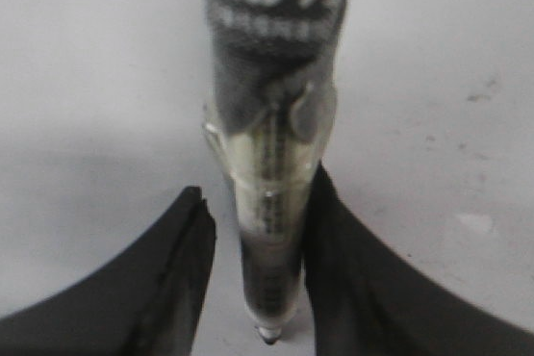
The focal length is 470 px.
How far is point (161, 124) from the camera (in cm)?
12.3
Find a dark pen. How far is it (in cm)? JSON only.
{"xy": [273, 96], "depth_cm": 8.3}
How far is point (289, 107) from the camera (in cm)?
8.5
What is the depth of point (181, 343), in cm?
8.6
